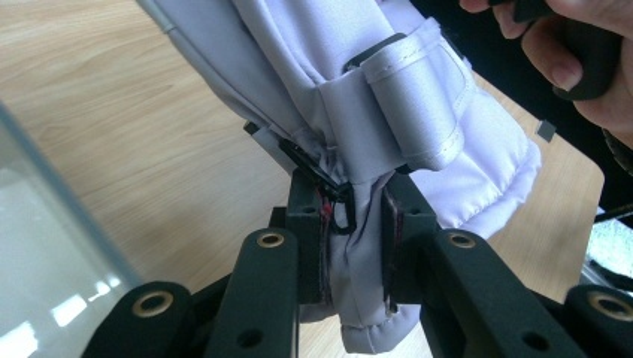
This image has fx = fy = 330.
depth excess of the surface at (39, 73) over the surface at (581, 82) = 98 mm
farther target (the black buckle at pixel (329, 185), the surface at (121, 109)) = The surface at (121, 109)
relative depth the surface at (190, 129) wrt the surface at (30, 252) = 85 mm
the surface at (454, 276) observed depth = 62 mm
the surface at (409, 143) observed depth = 79 mm
